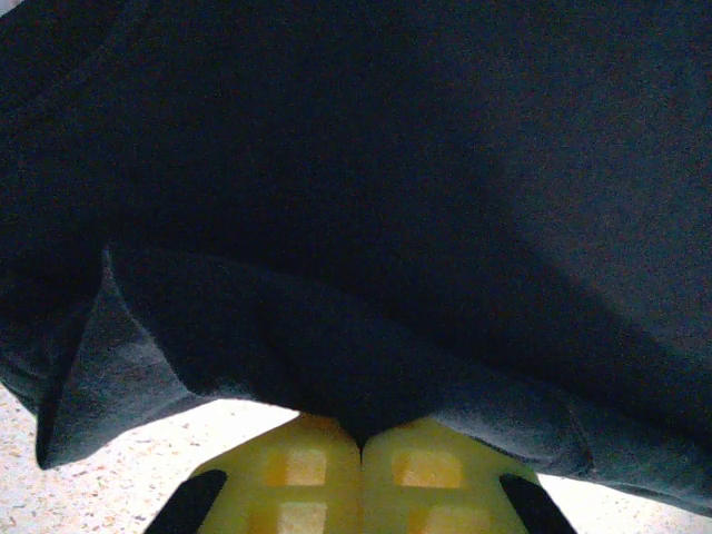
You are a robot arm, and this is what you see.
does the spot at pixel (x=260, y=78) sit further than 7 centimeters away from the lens yes
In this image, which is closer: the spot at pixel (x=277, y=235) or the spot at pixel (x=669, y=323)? spot at pixel (x=277, y=235)
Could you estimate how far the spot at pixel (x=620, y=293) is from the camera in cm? 22
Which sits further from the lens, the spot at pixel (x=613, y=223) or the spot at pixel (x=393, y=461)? spot at pixel (x=613, y=223)
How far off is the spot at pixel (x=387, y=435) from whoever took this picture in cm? 7
